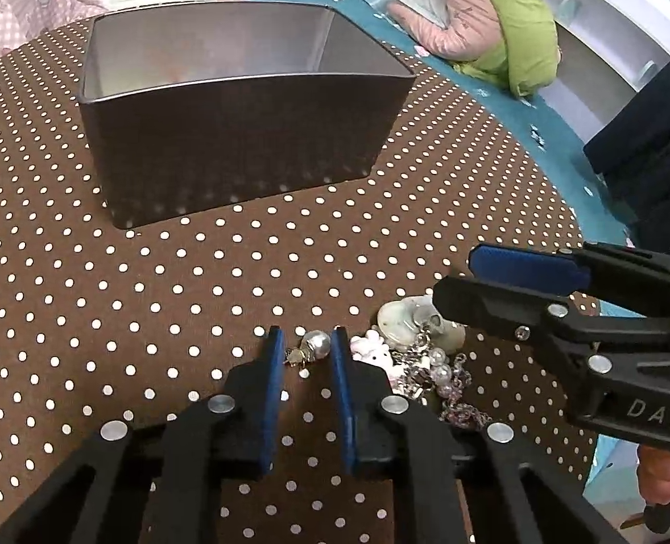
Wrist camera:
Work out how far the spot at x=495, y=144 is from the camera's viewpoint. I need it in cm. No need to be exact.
About 27 cm.
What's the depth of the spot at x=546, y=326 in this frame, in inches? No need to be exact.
About 4 in.
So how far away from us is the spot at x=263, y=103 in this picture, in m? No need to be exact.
About 0.12 m.
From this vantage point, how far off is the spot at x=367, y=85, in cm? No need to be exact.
About 13 cm.
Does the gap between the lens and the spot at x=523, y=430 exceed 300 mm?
No.
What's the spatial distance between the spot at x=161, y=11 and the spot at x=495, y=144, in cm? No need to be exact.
About 27 cm.
